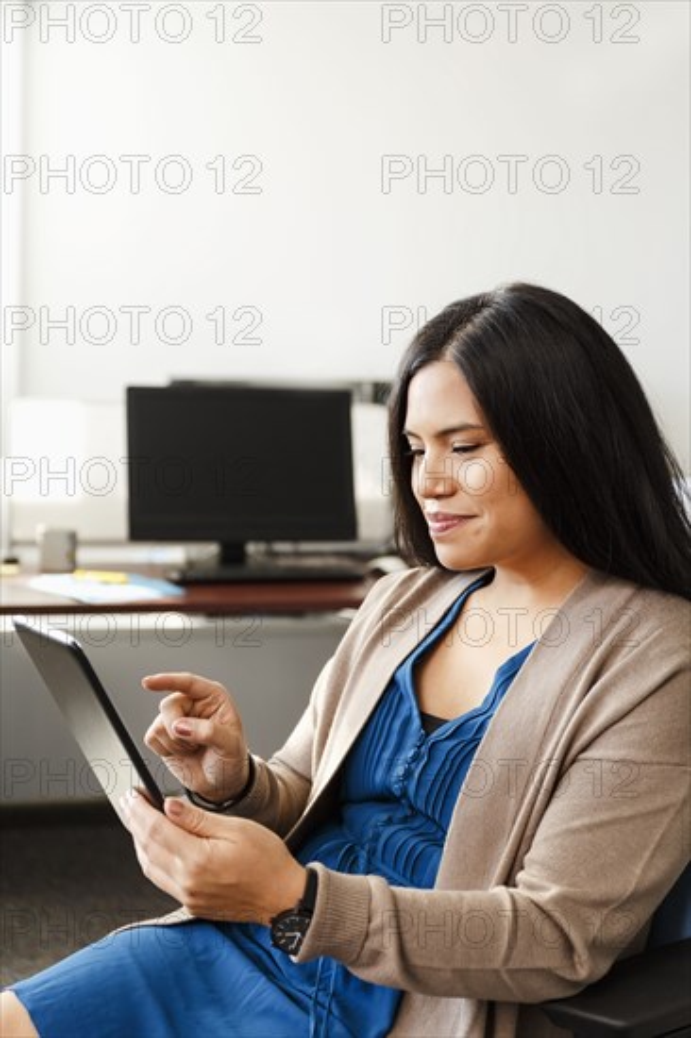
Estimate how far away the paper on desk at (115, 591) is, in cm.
350.4
